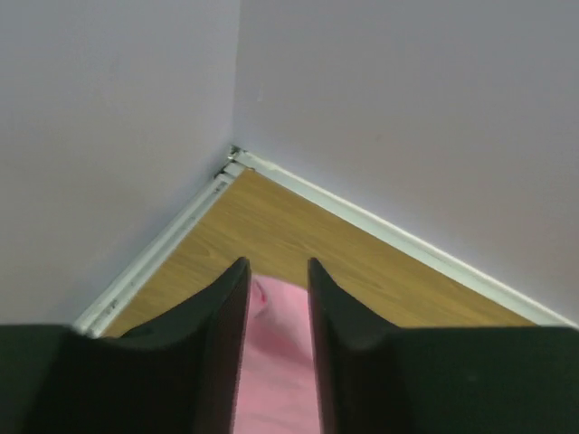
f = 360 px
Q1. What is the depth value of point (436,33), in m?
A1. I'd estimate 0.341 m.

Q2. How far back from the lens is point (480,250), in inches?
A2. It's roughly 20.0 in from the lens.

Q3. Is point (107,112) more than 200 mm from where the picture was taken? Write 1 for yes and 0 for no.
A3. 1

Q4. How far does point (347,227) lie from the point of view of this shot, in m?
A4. Somewhere near 0.529 m.

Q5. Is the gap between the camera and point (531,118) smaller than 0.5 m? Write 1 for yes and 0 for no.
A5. 1

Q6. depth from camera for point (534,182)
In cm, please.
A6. It's roughly 40.1 cm from the lens.

